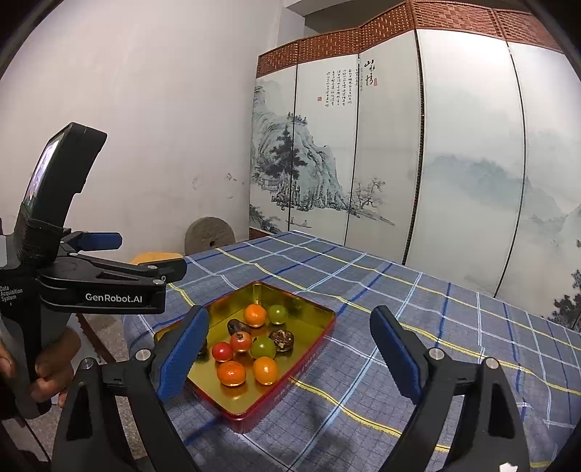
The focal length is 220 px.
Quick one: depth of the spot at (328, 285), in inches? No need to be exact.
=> The depth is 21 in.
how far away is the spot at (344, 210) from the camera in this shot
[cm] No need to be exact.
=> 136 cm.
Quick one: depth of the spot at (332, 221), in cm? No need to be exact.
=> The camera is 144 cm from the spot at (332, 221).
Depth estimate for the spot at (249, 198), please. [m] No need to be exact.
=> The camera is 2.03 m from the spot at (249, 198).
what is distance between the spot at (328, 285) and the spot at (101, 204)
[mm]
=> About 1590 mm.
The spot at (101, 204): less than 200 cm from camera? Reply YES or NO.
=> YES
